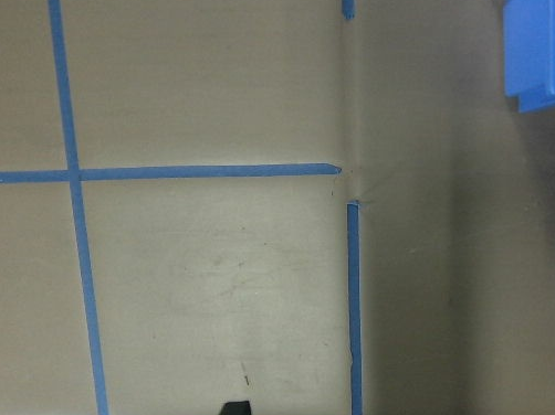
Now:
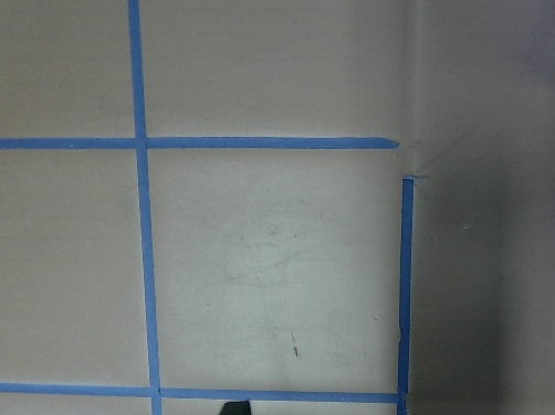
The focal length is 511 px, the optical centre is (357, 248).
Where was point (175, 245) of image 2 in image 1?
[116, 278]
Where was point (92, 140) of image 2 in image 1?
[22, 173]
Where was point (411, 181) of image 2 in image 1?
[356, 206]
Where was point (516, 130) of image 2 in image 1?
[460, 152]
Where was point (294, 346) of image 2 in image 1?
[245, 374]
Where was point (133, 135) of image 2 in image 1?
[65, 167]
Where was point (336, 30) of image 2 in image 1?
[271, 53]
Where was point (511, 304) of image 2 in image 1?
[461, 325]
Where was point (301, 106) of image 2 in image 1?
[239, 133]
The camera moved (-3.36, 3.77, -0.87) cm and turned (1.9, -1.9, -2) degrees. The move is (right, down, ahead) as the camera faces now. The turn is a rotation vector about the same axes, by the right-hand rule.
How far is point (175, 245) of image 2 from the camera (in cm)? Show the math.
Same point in image 1: (116, 278)
Lens distortion: small
Without the rotation = (116, 278) rotated by (-1.9, 1.9, 2) degrees = (135, 286)
Disparity in y = 286 - 245 = 41 px
Pixels from centre = 286 - 248 = 38 px
Depth = (focal length * move down - pixels from centre * move ahead) / disparity = (511 * 3.77 - 38 * (-0.87)) / 41 = (1926.47 - (-33.06)) / 41 = 1959.53 / 41 = 47.8 cm
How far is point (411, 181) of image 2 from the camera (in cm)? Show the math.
Same point in image 1: (356, 206)
Lens distortion: small
Without the rotation = (356, 206) rotated by (-1.9, 1.9, 2) degrees = (374, 223)
Disparity in y = 223 - 181 = 42 px
Pixels from centre = 223 - 248 = -25 px
Depth = (focal length * move down - pixels from centre * move ahead) / disparity = (511 * 3.77 - (-25) * (-0.87)) / 42 = (1926.47 - 21.75) / 42 = 1904.72 / 42 = 45.4 cm
